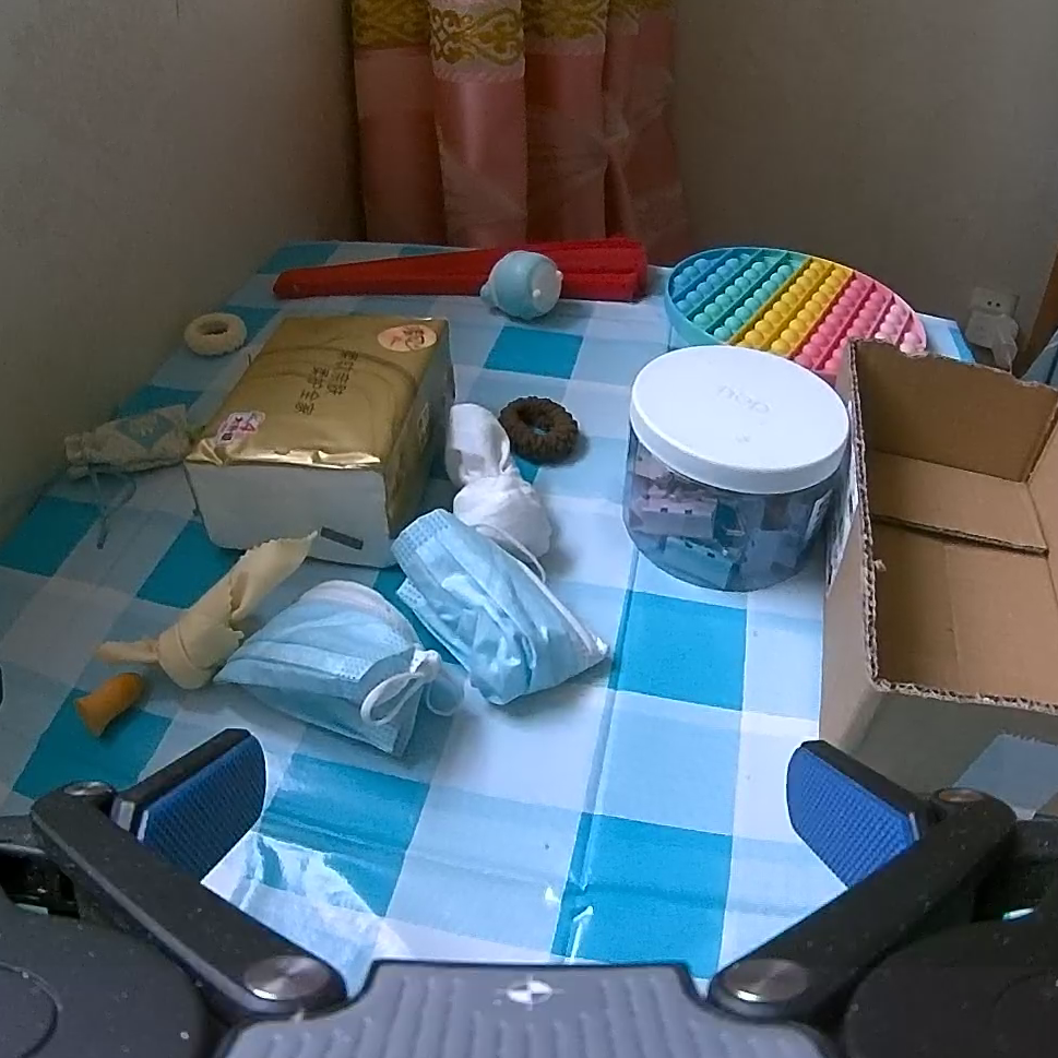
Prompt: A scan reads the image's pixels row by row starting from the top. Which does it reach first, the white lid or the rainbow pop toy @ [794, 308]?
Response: the rainbow pop toy

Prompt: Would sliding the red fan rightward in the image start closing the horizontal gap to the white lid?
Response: yes

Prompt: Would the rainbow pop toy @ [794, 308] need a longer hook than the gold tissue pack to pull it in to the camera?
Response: yes

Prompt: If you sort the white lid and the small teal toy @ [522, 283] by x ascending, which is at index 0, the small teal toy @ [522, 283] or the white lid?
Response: the small teal toy

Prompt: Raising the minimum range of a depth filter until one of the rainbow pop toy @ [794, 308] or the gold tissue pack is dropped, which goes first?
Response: the gold tissue pack

